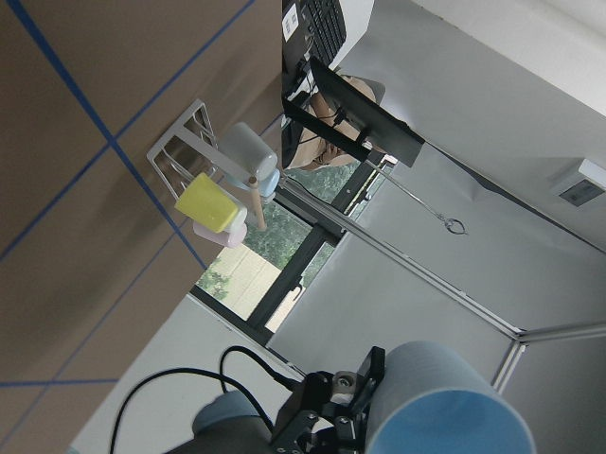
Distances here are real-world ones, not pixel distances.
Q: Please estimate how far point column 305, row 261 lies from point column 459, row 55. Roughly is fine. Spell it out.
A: fifty-seven inches
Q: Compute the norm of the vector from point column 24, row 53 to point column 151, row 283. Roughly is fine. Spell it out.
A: twenty-eight inches
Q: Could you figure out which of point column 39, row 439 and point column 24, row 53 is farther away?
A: point column 39, row 439
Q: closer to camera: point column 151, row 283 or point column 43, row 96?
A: point column 43, row 96
